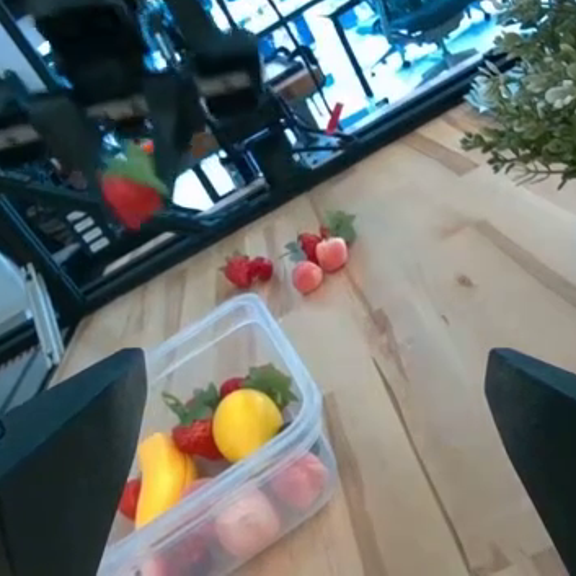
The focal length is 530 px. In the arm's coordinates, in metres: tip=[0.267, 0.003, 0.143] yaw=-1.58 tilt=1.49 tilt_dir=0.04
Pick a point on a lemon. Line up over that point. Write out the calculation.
Lemon: pixel (245, 423)
Spot straight below the gripper: below the image
Offset right in the image: about -0.101 m
Offset up in the image: about 0.157 m
Image right, in the arm's axes = (cos(yaw), sin(yaw)) = (cos(-1.58), sin(-1.58)) = (-0.009, -1.000)
Image up, in the arm's axes = (-sin(yaw), cos(yaw)) = (1.000, -0.009)
Move = offset right * image right + offset up * image up = -0.101 * (-0.009, -1.000) + 0.157 * (1.000, -0.009) = (0.158, 0.100) m
New position = tip + move = (0.267, 0.003) + (0.158, 0.100) = (0.425, 0.103) m
Length of the move = sqrt(0.158^2 + 0.100^2) = 0.187 m
Lined up already (within 0.02 m)? 0.187 >= 0.02, so no
